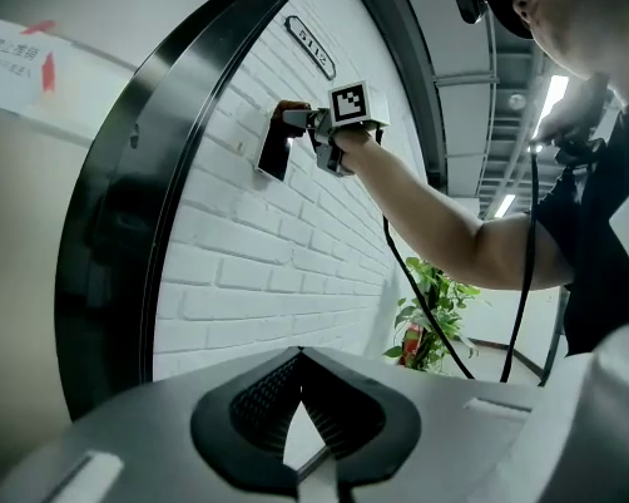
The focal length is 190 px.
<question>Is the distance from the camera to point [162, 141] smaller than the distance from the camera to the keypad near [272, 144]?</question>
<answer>Yes</answer>
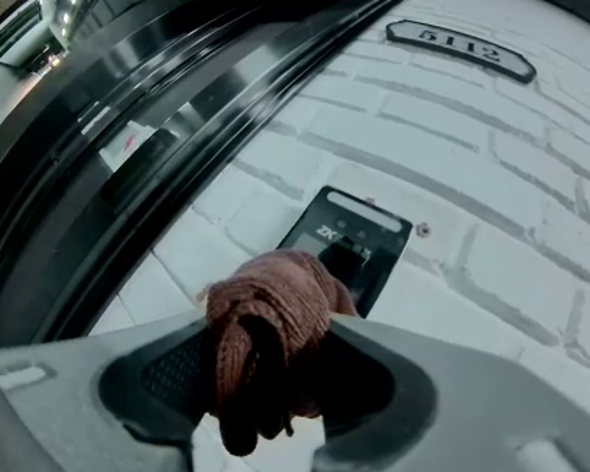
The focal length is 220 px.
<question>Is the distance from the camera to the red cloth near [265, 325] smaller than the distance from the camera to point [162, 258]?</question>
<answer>Yes</answer>
